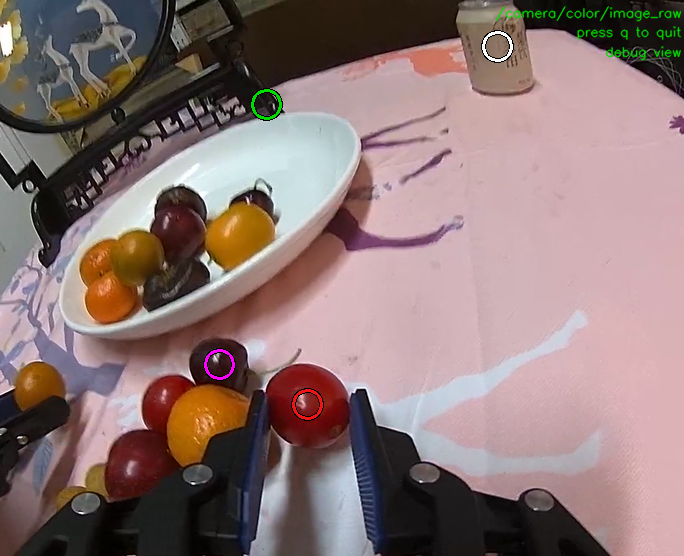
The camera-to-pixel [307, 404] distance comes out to 11.5 cm.
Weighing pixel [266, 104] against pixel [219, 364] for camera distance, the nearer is pixel [219, 364].
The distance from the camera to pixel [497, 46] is 27.1 cm.
